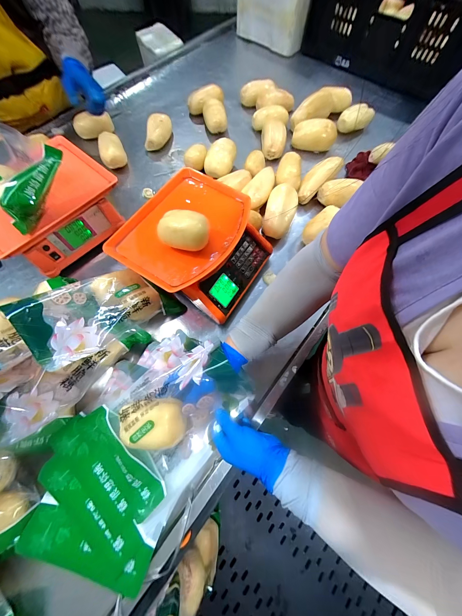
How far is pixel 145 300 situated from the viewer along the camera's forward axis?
0.470 m

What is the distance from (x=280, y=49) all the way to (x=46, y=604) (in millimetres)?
1862

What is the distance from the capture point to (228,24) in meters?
1.104

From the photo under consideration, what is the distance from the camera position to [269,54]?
3.473 ft

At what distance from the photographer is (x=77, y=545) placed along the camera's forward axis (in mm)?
359

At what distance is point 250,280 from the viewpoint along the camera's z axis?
545mm

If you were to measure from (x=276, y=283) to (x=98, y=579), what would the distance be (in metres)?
0.535

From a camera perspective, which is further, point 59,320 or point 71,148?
point 71,148

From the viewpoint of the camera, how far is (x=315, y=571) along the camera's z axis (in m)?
0.535

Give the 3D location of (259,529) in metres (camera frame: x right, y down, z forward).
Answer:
(0.070, 0.543, 0.558)

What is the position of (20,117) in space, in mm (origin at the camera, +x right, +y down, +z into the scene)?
(-659, -597, 711)

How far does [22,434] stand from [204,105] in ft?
3.401

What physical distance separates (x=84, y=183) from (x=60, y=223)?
116 mm

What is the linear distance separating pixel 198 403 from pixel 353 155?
983 millimetres

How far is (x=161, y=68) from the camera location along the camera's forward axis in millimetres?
965

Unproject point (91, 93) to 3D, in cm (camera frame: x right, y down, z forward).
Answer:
(-38.6, -59.6, 63.2)

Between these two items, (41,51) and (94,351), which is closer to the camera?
(94,351)

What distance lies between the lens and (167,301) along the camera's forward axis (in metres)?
0.518

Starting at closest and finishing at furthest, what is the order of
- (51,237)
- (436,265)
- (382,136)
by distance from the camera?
(436,265) < (51,237) < (382,136)

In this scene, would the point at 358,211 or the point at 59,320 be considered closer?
the point at 358,211

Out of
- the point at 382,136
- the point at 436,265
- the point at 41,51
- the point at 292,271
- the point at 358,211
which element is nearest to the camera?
the point at 436,265

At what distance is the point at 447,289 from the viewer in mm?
169

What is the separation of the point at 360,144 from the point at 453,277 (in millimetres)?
905
